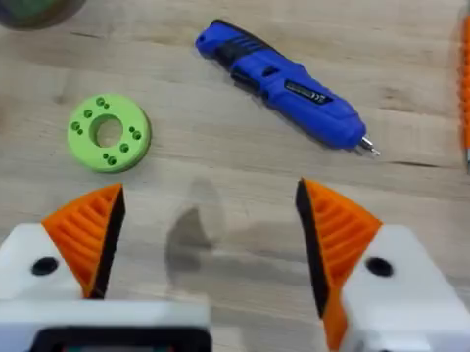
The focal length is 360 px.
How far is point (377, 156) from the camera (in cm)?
39.3
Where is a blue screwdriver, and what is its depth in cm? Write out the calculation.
Location: (274, 77)
Endpoints: (204, 30), (373, 145)
Size in pixels = √((373 - 204)² + (145 - 30)²) = 204 px
Real size ≈ 22.3 cm
Depth = focal length × real size / size in pixels = 360 × 22.3 / 204 = 39.4 cm
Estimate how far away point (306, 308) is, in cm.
37.0
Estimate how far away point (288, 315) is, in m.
0.37
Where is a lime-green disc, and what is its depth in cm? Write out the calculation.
Location: (116, 157)
Endpoints: (68, 133), (150, 133)
Size in pixels = 150 - 68 = 82 px
Real size ≈ 9.0 cm
Depth = focal length × real size / size in pixels = 360 × 9.0 / 82 = 39.5 cm
